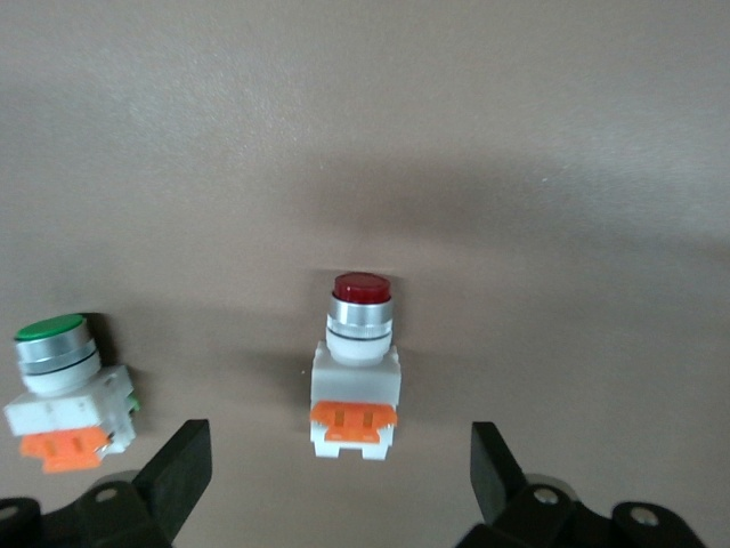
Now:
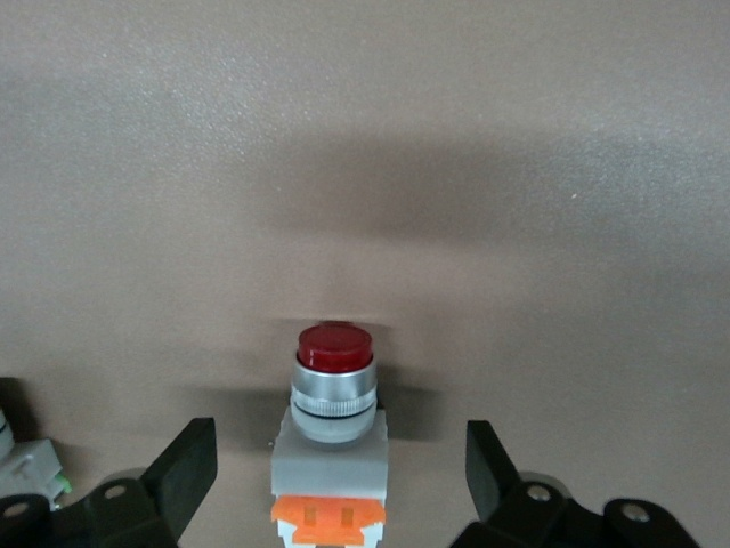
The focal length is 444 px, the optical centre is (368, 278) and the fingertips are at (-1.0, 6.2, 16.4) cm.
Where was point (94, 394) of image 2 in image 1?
[161, 334]
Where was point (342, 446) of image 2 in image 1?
[366, 363]
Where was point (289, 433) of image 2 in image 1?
[325, 351]
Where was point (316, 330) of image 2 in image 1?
[347, 276]
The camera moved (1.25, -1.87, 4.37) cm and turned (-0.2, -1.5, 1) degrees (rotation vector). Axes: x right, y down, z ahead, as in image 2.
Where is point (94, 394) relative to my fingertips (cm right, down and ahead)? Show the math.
Match in image 1: (161, 334)
Lens distortion: small
Without the rotation = (161, 334) rotated by (0.2, 1.5, -1) degrees = (176, 335)
Parallax in x = 176 - 94 = 82 px
Pixels from centre = 176 - 368 = -192 px
Depth = (focal length * move right - pixels from centre * move ahead) / parallax = (444 * 1.25 - (-192) * 4.37) / 82 = (555 - (-839.04)) / 82 = 1394.04 / 82 = 17.0 cm
Right of the camera ≈ -10.7 cm
Down from the camera ≈ 4.5 cm
From the fingertips = (right, down, depth) - fingertips = (-10.7, 4.5, 17.0) - (-1.0, 6.2, 16.4) = (-9.7, -1.7, 0.6) cm
Is that point where the fingertips would close? no
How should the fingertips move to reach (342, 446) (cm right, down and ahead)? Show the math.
Match in image 1: (366, 363)
Lens distortion: small
Without the rotation = (366, 363) rotated by (0.2, 1.5, -1) degrees = (379, 361)
Parallax in y = 361 - 446 = -85 px
Pixels from centre = 361 - 278 = 83 px
Depth = (focal length * move down - pixels from centre * move ahead) / parallax = (444 * (-1.87) - 83 * 4.37) / (-85) = (-830.28 - 362.71) / (-85) = -1192.99 / (-85) = 14.0 cm
Right of the camera = (x - centre x) * depth / focal length = (342 - 368) * 14.0 / 444 = -0.8 cm
Down from the camera = (y - centre y) * depth / focal length = (446 - 278) * 14.0 / 444 = 5.3 cm
From the fingertips = (right, down, depth) - fingertips = (-0.8, 5.3, 14.0) - (-1.0, 6.2, 16.4) = (0.2, -0.9, -2.4) cm
Is that point where the fingertips would close? maybe
